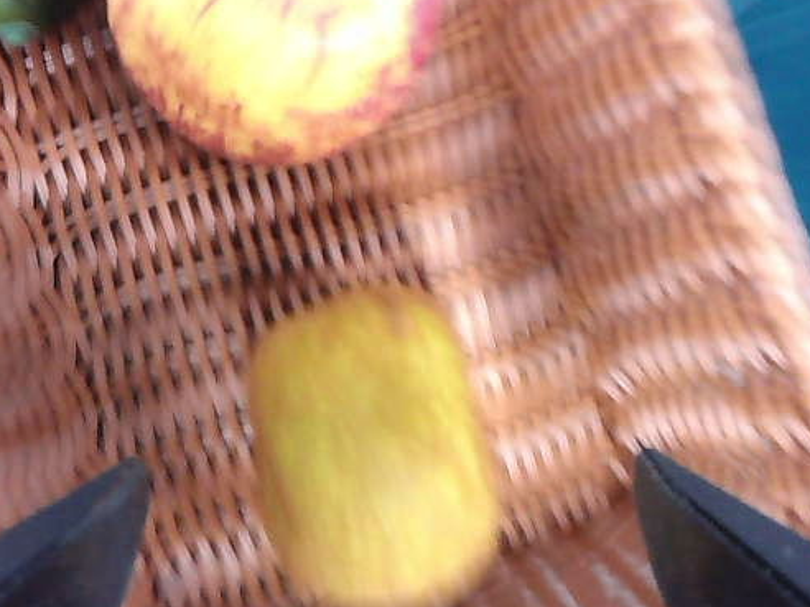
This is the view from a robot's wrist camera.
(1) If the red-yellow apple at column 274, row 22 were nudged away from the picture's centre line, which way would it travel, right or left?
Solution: Left
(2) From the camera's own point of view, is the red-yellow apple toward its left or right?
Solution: Left
